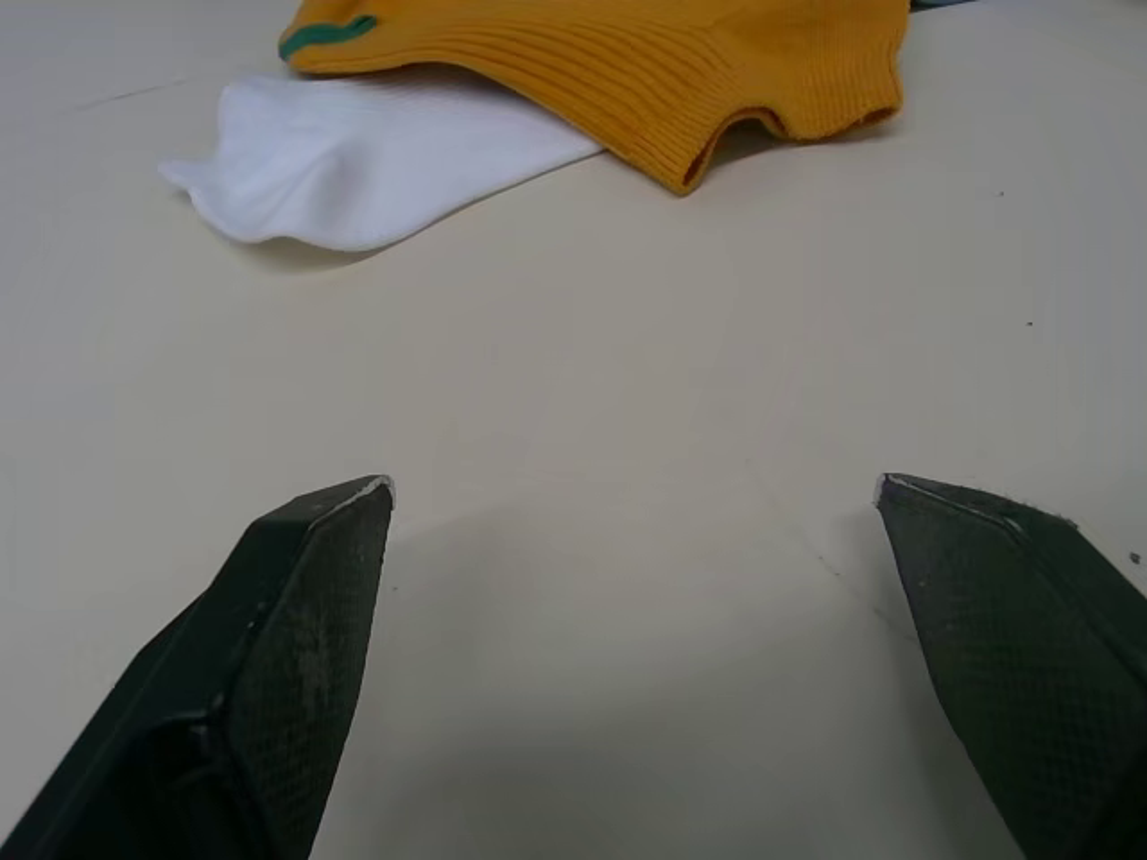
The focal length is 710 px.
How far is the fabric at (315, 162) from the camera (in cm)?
20.4
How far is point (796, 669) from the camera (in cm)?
10.1
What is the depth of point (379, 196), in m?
0.193
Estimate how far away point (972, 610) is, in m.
0.077
